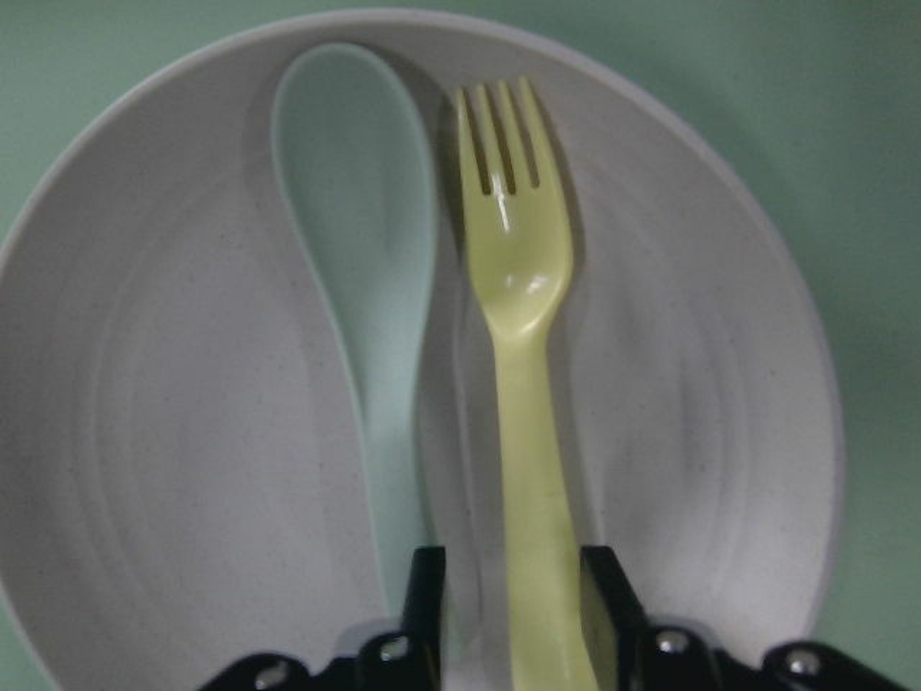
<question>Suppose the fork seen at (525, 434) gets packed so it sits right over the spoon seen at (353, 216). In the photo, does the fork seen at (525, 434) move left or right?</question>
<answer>left</answer>
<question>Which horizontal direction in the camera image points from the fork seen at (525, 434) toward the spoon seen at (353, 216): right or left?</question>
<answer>left</answer>
